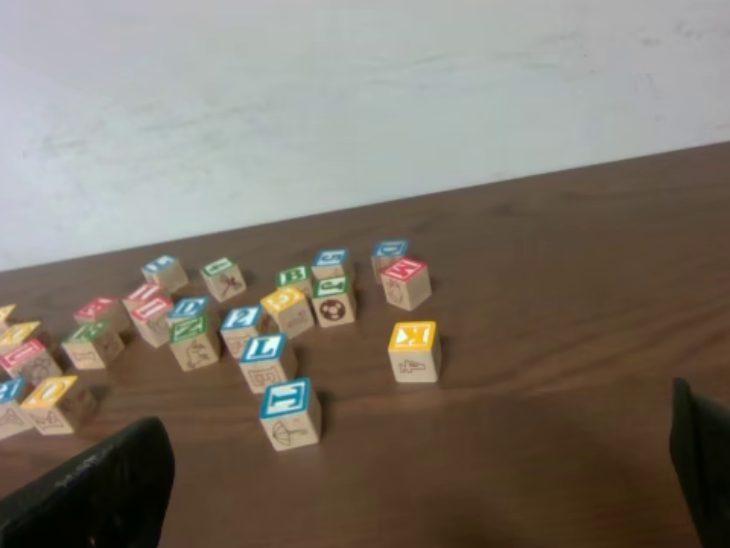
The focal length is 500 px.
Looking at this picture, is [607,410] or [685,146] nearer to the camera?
[607,410]

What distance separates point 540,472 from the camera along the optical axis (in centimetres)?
26.2

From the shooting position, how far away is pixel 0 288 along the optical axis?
2.145 ft

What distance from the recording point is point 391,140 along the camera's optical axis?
58.7cm

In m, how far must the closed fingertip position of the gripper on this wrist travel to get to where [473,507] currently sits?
0.190

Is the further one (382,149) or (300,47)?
(382,149)

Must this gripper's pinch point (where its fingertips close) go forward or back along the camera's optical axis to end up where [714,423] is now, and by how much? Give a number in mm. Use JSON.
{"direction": "back", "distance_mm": 18}

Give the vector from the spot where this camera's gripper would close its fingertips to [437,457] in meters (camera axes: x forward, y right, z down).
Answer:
(0.193, 0.035, 0.073)

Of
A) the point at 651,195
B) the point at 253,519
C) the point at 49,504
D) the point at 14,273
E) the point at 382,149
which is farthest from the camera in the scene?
the point at 14,273

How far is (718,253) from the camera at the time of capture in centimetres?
38.5

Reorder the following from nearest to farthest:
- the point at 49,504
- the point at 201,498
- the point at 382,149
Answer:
the point at 49,504 < the point at 201,498 < the point at 382,149

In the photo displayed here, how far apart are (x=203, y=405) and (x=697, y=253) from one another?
1.364ft

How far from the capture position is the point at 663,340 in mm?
321

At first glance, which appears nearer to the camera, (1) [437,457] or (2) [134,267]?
(1) [437,457]

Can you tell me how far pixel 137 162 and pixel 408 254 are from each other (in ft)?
1.172

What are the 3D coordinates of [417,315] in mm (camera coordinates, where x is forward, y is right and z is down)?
(409, 44, 35)

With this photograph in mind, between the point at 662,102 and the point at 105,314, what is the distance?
641 millimetres

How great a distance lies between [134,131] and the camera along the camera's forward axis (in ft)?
1.961

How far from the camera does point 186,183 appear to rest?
626mm

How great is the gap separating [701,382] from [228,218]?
54.3 cm

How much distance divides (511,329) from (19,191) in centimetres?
62.2

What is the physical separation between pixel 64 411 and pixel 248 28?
1.334 feet

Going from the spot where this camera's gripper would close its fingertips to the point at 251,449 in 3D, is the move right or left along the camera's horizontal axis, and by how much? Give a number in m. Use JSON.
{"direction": "left", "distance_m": 0.081}

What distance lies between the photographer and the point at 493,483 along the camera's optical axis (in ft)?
0.866

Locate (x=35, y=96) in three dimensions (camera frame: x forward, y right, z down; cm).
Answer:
(58.4, -36.9, -20.0)

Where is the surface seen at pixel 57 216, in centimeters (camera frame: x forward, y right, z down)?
(65.9, -39.0, -7.3)

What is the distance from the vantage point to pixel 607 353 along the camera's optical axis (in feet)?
1.058
